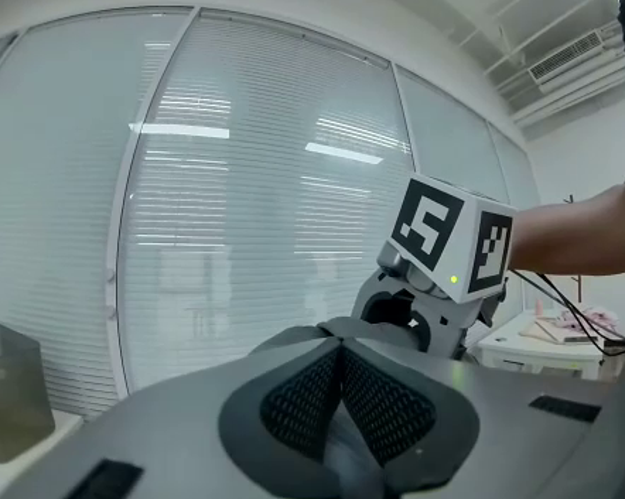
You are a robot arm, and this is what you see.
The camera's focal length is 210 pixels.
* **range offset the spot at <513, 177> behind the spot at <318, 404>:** 1.22 meters
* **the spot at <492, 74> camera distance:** 1.50 meters
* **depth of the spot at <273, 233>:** 0.64 meters
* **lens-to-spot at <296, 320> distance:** 0.63 meters
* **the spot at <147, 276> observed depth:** 0.52 meters
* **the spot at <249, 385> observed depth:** 0.07 meters
